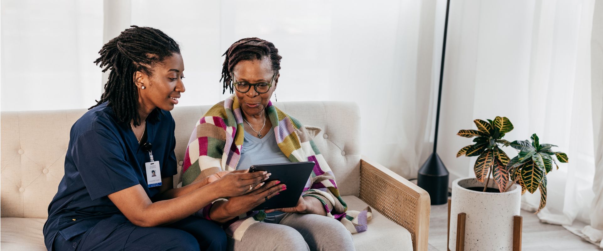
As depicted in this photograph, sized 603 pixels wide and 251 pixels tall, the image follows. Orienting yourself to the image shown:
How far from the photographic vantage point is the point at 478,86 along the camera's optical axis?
10.6 ft

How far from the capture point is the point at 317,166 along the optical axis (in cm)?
194

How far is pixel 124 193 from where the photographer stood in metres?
1.40

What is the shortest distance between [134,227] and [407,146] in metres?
2.38

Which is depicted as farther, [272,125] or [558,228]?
[558,228]

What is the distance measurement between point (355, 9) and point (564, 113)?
1.37 metres

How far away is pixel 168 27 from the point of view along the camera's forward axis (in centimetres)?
278

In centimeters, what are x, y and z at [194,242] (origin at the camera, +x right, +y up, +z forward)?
(-32, -34, 147)

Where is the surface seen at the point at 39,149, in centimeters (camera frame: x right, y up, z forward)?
(-99, -9, 187)

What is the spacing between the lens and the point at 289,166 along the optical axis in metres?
1.41

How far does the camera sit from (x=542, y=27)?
9.20 feet

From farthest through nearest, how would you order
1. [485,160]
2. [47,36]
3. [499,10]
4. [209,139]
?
[499,10] > [47,36] > [485,160] > [209,139]

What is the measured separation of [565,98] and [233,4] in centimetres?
196

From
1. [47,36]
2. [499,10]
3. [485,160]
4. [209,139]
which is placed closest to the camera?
[209,139]

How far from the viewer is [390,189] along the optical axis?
1992 mm

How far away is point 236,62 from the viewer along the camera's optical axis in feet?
6.05

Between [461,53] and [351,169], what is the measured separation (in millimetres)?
1549

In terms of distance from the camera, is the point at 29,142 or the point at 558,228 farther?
the point at 558,228

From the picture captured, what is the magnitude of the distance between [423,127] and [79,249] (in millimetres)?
2542

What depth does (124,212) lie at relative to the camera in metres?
1.42

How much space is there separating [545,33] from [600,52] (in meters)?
0.35

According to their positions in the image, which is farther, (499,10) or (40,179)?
(499,10)

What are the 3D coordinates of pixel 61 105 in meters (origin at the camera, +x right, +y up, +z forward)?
(-1.32, 0.11, 2.73)
